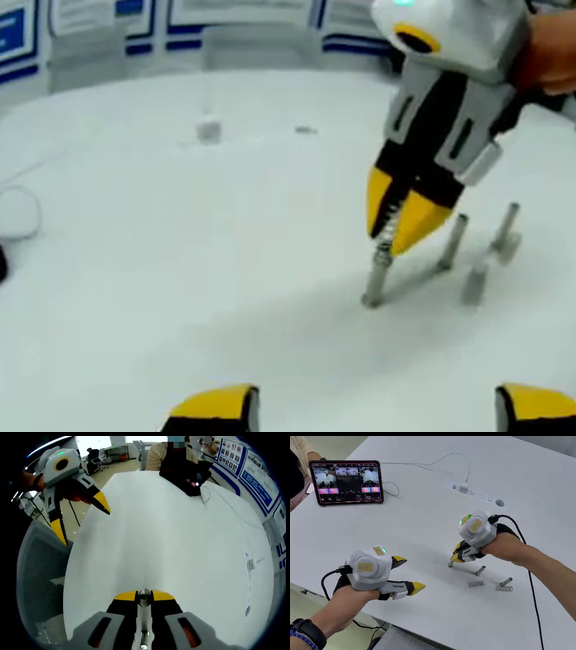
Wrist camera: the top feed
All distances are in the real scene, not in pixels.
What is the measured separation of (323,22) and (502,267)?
2312 mm

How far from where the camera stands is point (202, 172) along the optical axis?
1.428 feet

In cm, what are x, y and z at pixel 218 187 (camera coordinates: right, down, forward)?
(-8.4, -3.4, 40.8)

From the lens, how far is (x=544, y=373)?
19.5cm

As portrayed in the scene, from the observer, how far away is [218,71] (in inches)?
40.84

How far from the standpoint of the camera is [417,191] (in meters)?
0.20

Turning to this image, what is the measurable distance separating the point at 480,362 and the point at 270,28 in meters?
1.12

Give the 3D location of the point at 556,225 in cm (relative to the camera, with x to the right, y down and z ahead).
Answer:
(38.0, 1.0, 38.8)

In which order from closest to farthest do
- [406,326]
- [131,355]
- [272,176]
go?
[131,355] < [406,326] < [272,176]

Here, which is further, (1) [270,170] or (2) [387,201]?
(1) [270,170]

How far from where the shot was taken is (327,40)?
223.6cm

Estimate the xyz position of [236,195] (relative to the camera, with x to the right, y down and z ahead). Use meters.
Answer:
(-0.059, -0.023, 0.393)

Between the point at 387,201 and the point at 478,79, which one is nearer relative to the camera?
the point at 478,79

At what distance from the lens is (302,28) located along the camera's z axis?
1.07 meters

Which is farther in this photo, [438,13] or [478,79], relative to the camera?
[478,79]

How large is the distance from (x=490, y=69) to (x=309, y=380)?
0.21m

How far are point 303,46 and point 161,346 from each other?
112.3 cm

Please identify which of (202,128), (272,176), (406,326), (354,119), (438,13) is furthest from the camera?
(354,119)

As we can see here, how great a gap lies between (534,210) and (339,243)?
324mm

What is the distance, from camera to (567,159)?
681 millimetres

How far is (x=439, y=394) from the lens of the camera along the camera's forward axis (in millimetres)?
193

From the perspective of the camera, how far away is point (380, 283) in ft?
0.81

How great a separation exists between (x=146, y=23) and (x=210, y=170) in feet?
6.04
